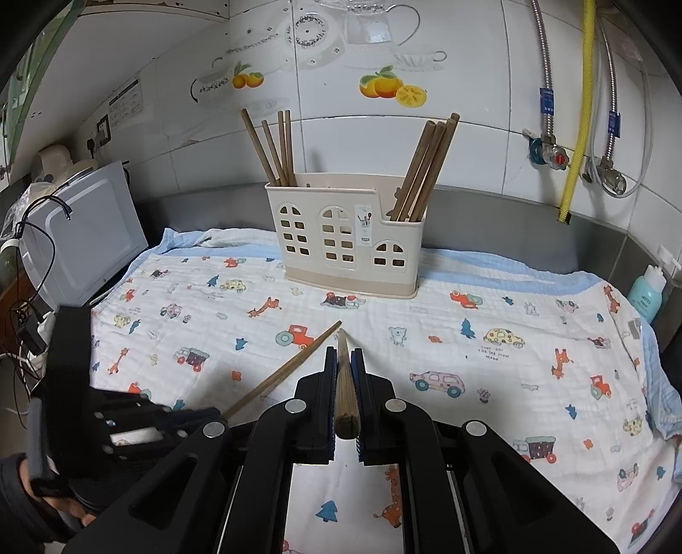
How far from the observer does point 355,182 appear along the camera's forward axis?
12.53 inches

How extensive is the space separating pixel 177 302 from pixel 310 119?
0.362 m

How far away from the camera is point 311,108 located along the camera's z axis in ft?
1.132

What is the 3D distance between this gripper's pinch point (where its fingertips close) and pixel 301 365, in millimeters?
146

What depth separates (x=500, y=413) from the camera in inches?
7.62

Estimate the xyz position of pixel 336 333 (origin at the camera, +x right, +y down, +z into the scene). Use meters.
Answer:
(-0.005, 0.049, 0.295)

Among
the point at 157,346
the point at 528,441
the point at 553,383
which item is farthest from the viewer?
the point at 157,346

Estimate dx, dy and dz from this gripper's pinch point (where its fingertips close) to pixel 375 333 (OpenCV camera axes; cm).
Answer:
(3.8, 1.3, 16.2)

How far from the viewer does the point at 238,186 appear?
1.448ft

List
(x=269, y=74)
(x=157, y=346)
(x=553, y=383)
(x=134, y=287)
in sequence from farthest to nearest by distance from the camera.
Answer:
(x=134, y=287)
(x=269, y=74)
(x=157, y=346)
(x=553, y=383)

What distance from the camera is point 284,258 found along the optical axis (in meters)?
0.371

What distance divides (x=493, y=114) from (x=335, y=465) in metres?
0.477

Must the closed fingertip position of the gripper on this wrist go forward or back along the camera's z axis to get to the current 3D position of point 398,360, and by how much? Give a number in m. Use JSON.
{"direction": "forward", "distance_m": 0.130}

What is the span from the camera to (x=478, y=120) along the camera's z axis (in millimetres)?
290

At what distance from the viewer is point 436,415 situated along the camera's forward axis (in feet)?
0.673

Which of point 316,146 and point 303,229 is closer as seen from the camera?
point 303,229

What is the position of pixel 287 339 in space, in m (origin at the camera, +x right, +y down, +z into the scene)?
(-0.061, 0.057, 0.293)

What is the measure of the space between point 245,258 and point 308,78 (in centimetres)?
32.9

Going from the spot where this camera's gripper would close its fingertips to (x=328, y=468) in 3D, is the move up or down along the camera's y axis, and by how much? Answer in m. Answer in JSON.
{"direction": "down", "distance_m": 0.107}

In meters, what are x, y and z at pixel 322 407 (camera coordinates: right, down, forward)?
(-0.006, 0.038, 0.078)

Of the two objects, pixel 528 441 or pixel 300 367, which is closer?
pixel 528 441

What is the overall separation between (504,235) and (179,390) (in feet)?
1.657

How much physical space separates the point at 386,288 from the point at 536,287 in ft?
0.811

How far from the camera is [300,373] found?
0.254 m

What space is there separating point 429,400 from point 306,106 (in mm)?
438

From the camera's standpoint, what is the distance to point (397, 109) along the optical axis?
12.49 inches

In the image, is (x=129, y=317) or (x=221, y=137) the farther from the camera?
(x=221, y=137)
